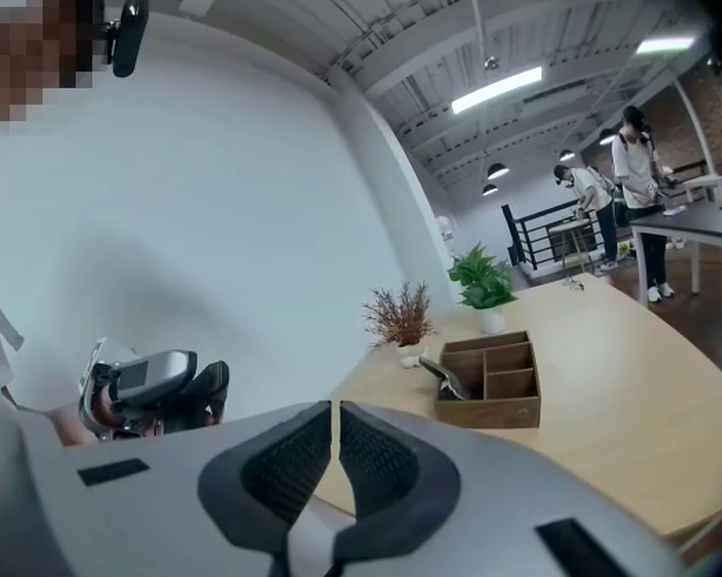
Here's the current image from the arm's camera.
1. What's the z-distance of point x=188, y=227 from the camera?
0.45 m
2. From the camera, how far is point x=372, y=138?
1.49 m
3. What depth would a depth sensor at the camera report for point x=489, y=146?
4.16 m
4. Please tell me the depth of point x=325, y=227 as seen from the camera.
0.95 m
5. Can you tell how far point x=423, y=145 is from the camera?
3.22 m
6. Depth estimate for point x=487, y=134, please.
4.06 m
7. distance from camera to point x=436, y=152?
4.38 m
